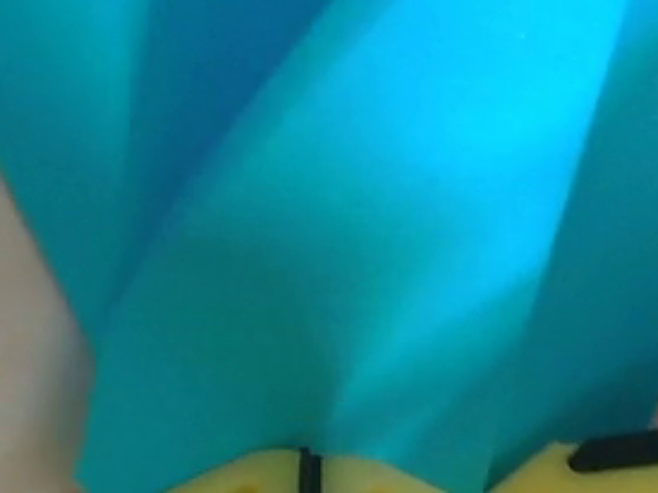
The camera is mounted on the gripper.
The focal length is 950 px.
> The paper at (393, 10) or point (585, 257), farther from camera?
point (585, 257)
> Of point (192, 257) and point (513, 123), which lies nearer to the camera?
point (192, 257)
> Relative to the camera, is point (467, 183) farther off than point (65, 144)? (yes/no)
yes
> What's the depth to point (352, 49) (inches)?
3.0
